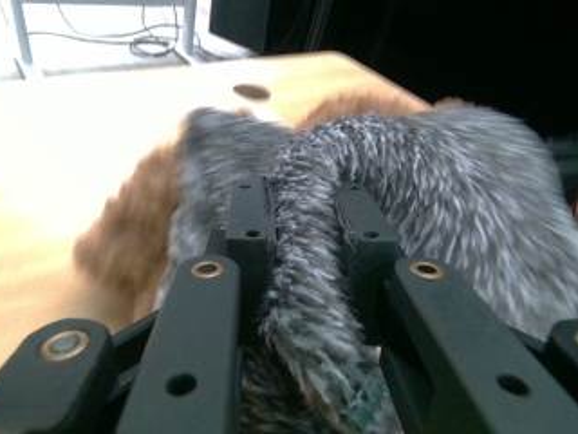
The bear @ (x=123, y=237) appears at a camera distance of 20.7 cm.
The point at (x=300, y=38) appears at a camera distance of 166.9 cm.
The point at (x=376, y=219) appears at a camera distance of 9.1 cm.
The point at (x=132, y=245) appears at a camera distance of 20.7 cm.
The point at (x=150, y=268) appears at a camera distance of 21.1 cm.
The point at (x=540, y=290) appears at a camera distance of 10.9 cm.
